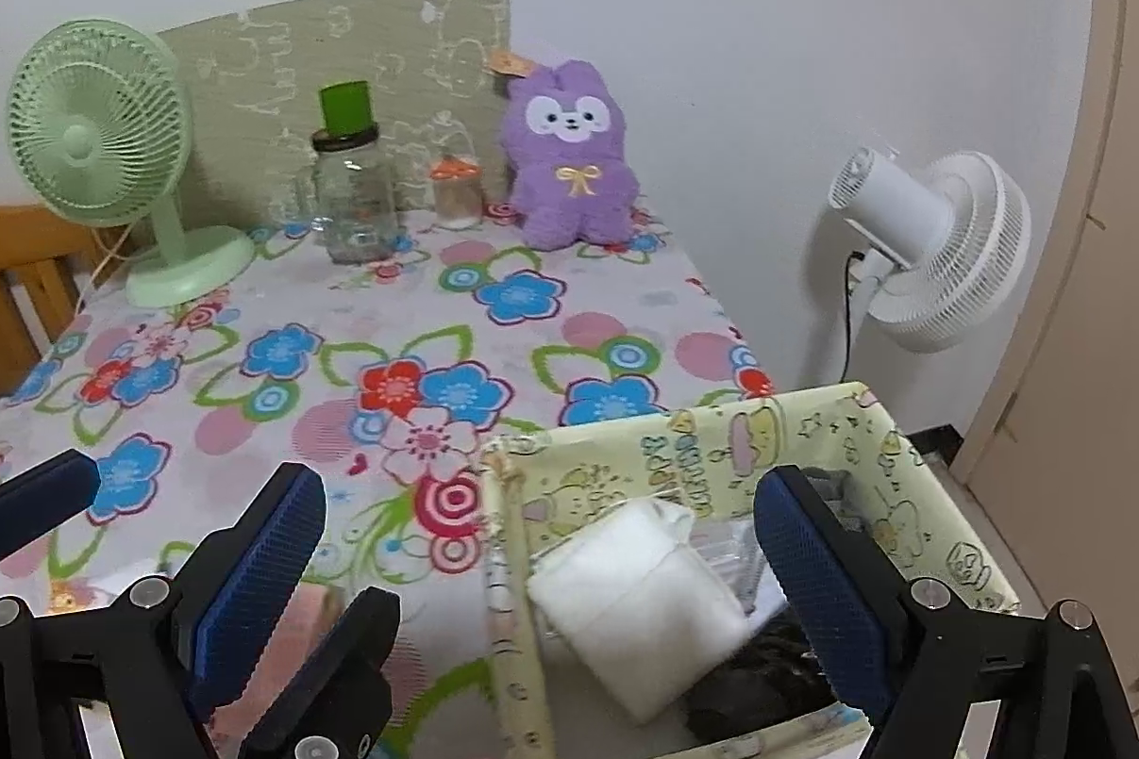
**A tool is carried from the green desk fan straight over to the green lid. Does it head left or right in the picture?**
Right.

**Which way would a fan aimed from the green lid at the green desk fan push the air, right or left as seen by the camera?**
Left.

